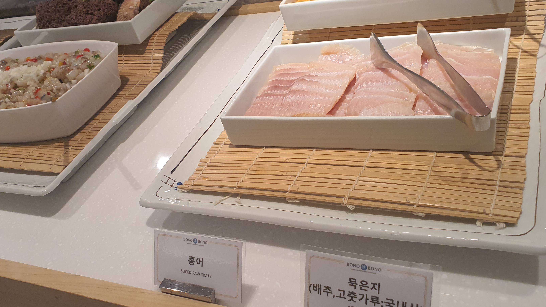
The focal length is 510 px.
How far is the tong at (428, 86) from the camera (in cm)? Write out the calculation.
Opposite edges: (371, 33), (490, 111)
Real span ≈ 13.5 cm
Span in pixels = √((490 - 371)² + (111 - 33)²) = 142 px
Depth = focal length · real span / span in pixels = 510 · 13.5 / 142 = 48.5 cm
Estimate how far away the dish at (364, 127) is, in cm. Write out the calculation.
Opposite edges: (242, 84), (502, 91)
Real span ≈ 27.5 cm
Span in pixels = √((502 - 242)² + (91 - 84)²) = 260 px
Depth = focal length · real span / span in pixels = 510 · 27.5 / 260 = 53.9 cm
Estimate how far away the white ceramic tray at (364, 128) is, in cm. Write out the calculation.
Opposite edges: (234, 97), (501, 97)
Real span ≈ 28.2 cm
Span in pixels = 501 - 234 = 267 px
Depth = focal length · real span / span in pixels = 510 · 28.2 / 267 = 53.9 cm
